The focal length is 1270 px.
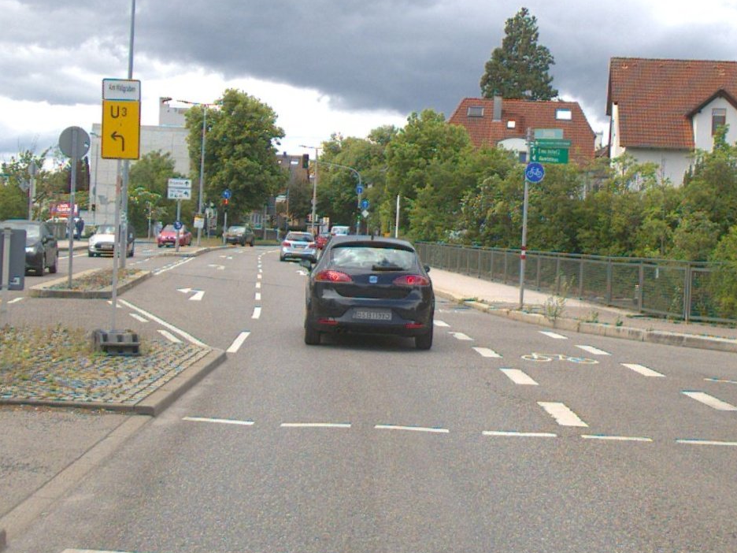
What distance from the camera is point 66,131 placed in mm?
24483

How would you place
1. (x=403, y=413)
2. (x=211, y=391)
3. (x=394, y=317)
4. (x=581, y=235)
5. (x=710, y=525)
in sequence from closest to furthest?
(x=710, y=525) → (x=403, y=413) → (x=211, y=391) → (x=394, y=317) → (x=581, y=235)

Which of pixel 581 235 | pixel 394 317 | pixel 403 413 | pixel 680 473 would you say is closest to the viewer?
pixel 680 473

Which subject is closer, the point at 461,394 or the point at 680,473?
the point at 680,473

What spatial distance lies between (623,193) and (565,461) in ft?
165

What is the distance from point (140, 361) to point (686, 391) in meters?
5.69

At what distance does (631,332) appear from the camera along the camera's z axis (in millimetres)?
21177

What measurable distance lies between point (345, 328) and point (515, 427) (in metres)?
6.61

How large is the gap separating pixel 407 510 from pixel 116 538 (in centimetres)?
164

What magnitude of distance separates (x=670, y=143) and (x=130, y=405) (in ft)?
195

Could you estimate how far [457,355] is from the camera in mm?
16262

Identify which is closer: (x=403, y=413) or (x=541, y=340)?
(x=403, y=413)

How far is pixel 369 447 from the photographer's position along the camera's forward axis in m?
9.03

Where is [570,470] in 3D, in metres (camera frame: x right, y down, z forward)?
(1.34, 1.22, 8.42)

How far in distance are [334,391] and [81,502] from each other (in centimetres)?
522

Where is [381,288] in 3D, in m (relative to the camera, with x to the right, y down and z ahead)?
(0.17, 0.14, 16.09)

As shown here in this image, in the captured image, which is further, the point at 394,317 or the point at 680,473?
the point at 394,317

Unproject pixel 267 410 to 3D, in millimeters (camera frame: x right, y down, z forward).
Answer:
(-845, 1065, 10743)

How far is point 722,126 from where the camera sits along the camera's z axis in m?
65.5

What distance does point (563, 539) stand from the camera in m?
6.55

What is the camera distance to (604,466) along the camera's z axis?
8.62 metres

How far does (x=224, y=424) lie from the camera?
9881 mm

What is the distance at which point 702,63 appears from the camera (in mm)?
71723
